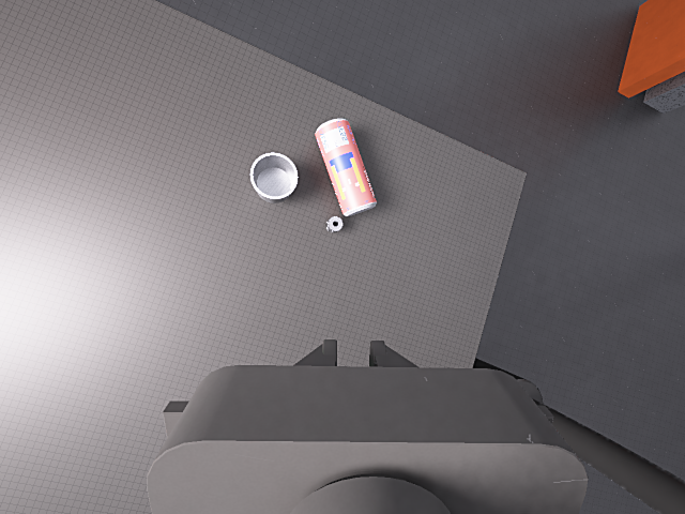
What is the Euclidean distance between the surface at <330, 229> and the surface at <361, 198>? 0.067m
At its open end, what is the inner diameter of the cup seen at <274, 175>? 0.056m
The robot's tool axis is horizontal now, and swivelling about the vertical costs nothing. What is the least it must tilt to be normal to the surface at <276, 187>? 90°
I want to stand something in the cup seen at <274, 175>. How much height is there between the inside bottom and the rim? 0.042m
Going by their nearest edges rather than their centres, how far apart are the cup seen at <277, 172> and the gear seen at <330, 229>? 0.066m
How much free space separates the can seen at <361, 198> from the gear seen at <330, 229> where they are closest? 0.008m
